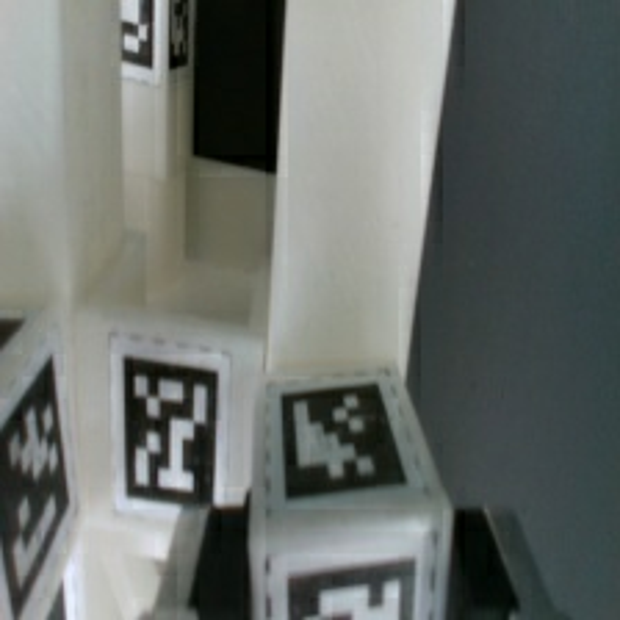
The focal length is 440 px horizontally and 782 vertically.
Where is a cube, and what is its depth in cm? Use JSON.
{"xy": [352, 516], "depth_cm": 6.4}
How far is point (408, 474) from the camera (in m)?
0.068
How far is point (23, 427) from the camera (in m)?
0.077
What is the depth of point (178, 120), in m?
0.170
